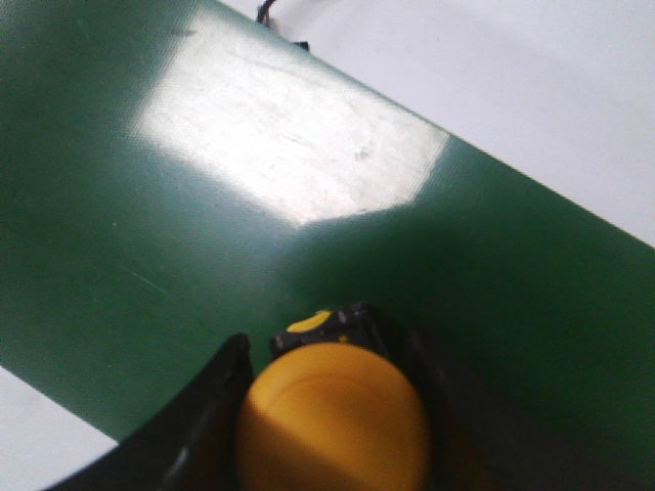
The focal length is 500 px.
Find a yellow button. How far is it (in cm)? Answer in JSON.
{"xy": [333, 419], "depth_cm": 9.1}
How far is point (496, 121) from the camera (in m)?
0.23
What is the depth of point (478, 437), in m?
0.07
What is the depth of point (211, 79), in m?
0.17
